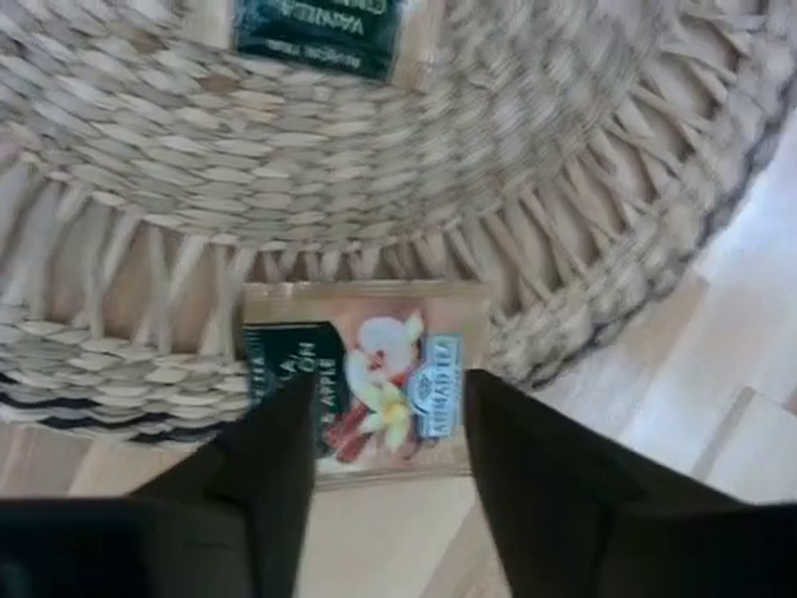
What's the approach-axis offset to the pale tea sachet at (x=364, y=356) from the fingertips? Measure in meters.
0.058

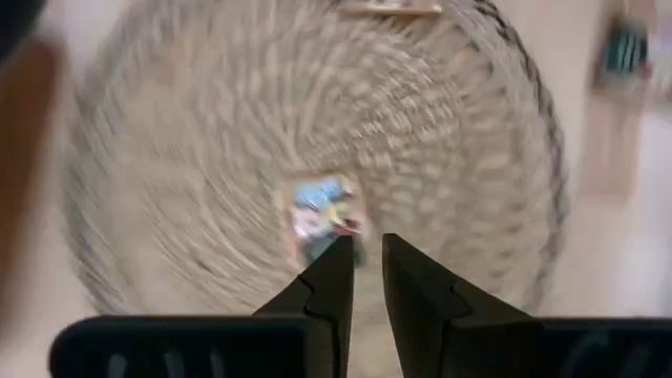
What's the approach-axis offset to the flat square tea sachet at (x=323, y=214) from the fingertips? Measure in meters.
0.134

